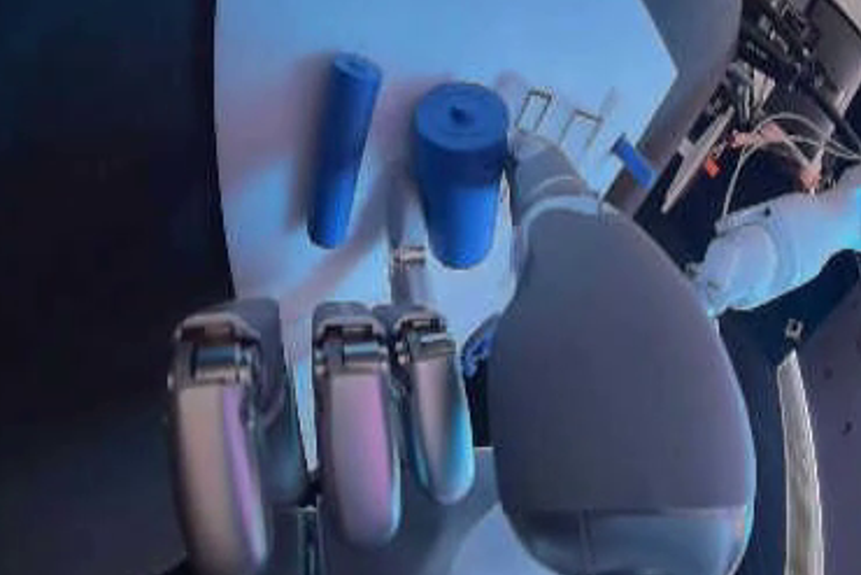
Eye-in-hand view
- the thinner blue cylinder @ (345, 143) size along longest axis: 5.0 centimetres
